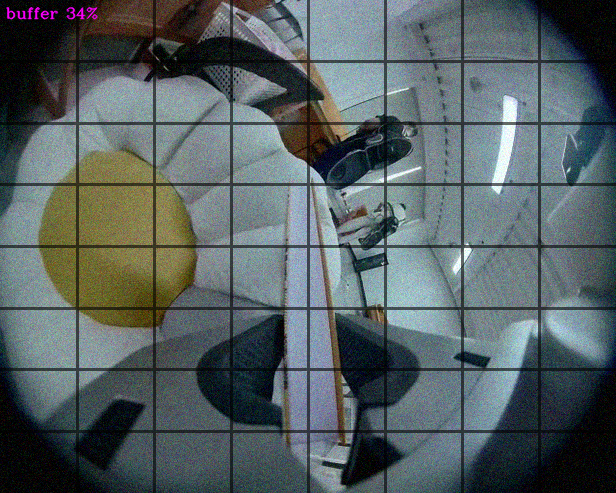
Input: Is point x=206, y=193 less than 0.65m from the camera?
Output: yes
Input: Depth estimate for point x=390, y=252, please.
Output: 4.97m
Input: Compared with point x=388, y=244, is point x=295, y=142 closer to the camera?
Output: yes
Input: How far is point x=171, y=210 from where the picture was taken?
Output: 0.30m
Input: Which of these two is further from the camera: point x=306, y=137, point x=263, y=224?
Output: point x=306, y=137
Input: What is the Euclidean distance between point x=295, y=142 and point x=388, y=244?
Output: 4.70m
